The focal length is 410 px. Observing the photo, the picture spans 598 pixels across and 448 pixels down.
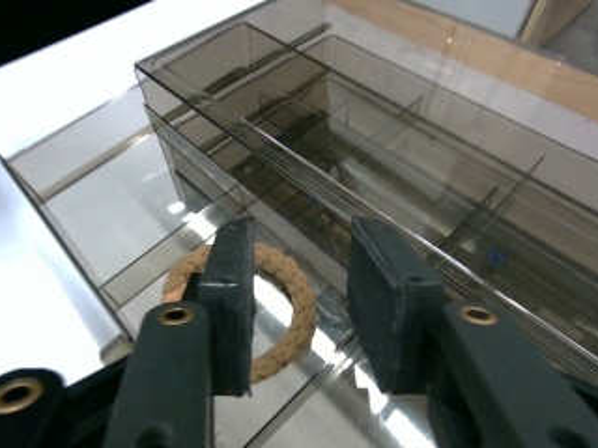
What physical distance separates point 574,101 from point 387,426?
173mm

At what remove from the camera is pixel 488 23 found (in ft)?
4.25

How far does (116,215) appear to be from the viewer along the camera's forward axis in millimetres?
264

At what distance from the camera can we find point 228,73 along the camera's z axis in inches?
8.42

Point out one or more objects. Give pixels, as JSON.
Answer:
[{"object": "woven ring", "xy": [275, 303]}]

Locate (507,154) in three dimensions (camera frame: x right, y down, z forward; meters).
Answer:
(0.109, -0.037, 0.222)

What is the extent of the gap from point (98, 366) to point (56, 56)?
1.059 ft

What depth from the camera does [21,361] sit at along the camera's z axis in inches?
8.09

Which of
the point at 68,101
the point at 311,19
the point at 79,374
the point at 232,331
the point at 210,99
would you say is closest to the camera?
the point at 232,331

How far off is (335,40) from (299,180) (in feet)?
0.52

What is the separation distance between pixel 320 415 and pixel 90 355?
12.4 cm

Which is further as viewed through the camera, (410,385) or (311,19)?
(311,19)

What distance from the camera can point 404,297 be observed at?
73 mm

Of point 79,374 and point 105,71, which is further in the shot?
point 105,71

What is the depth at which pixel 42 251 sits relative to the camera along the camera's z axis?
0.25 metres

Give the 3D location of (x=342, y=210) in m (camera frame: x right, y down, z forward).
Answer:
(0.014, -0.005, 0.134)

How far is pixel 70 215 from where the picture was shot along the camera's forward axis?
264 millimetres

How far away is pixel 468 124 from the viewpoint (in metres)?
0.23
